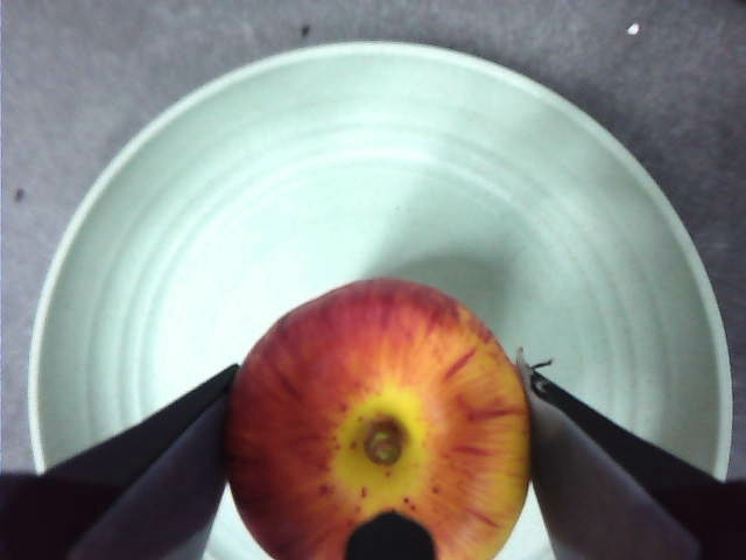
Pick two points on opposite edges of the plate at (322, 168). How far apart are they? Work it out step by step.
Real span ≈ 18.6 cm
Edge pixels: (56, 254), (700, 261)
Span in the image = √((700 - 56)² + (261 - 254)²) = 644 px
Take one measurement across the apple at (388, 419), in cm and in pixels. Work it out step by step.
Real span ≈ 6.2 cm
Edge pixels: (227, 419), (528, 419)
Span in the image = 528 - 227 = 301 px
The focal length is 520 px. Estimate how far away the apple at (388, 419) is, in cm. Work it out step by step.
Depth = focal length · real span / span in the image = 520 · 6.2 / 301 = 10.7 cm
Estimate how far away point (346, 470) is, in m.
0.099
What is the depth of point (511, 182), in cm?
16.3
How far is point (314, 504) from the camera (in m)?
0.098
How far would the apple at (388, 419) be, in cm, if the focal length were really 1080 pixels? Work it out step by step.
Depth = focal length · real span / span in the image = 1080 · 6.2 / 301 = 22.2 cm
